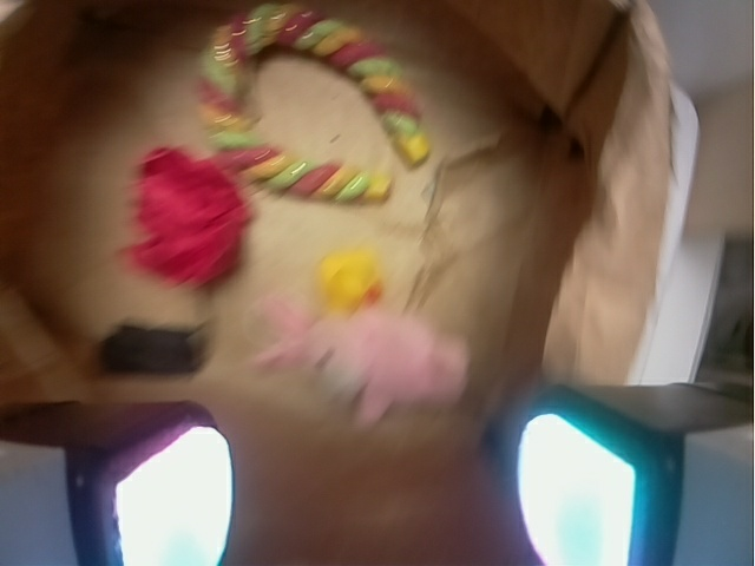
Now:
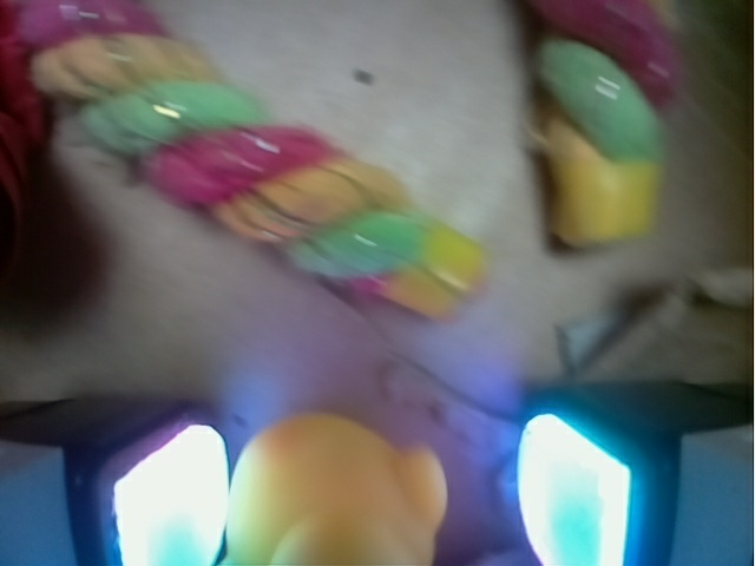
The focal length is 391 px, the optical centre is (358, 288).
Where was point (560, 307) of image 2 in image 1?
[420, 185]
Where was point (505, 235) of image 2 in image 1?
[394, 170]
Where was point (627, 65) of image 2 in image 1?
[403, 113]
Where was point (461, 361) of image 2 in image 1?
[397, 213]
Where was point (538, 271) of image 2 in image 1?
[408, 177]
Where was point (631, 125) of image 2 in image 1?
[410, 128]
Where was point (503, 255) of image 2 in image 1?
[396, 176]
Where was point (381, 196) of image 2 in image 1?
[354, 173]
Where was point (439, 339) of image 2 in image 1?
[387, 209]
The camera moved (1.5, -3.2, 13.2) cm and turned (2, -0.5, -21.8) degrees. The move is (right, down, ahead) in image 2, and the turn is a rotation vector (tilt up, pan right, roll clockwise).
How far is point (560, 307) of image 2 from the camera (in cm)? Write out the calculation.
Same point in image 1: (420, 185)
Lens distortion: small
With the camera's turn undone = (420, 185) rotated by (-2, 0.5, 21.8) degrees = (454, 230)
Disparity in x = 454 - 560 = -106 px
Pixels from centre = 454 - 358 = 96 px
Depth = (focal length · move right - pixels from centre · move ahead) / disparity = (391 · 1.5 - 96 · 13.2) / (-106) = (586.5 - 1267.2) / (-106) = -680.7 / (-106) = 6.4 cm
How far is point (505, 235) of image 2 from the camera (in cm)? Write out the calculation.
Same point in image 1: (394, 170)
Lens distortion: small
With the camera's turn undone = (394, 170) rotated by (-2, 0.5, 21.8) degrees = (435, 206)
Disparity in x = 435 - 505 = -70 px
Pixels from centre = 435 - 358 = 77 px
Depth = (focal length · move right - pixels from centre · move ahead) / disparity = (391 · 1.5 - 77 · 13.2) / (-70) = (586.5 - 1016.4) / (-70) = -429.9 / (-70) = 6.1 cm
